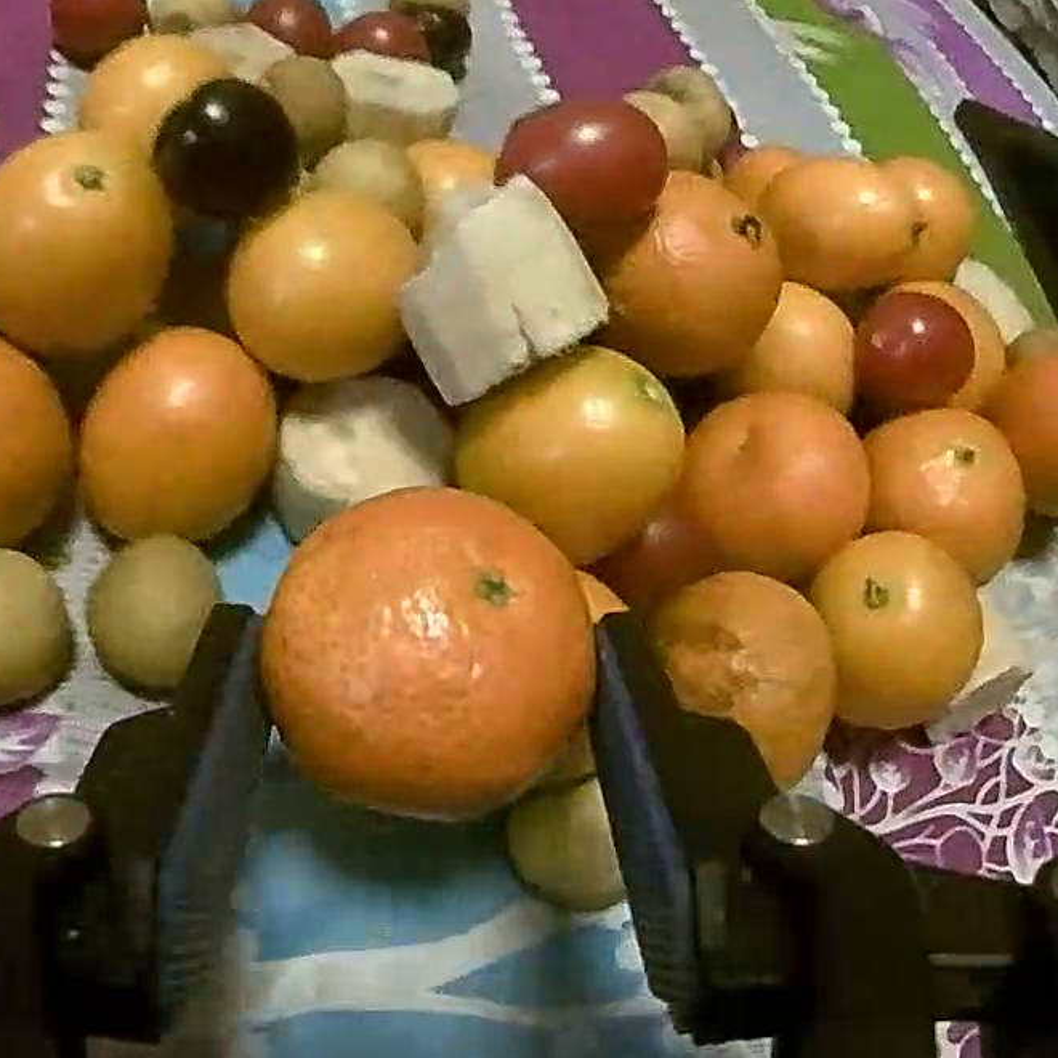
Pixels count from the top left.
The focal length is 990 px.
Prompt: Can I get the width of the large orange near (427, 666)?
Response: 3.8 cm.

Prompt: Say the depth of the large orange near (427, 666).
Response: 10.0 cm.

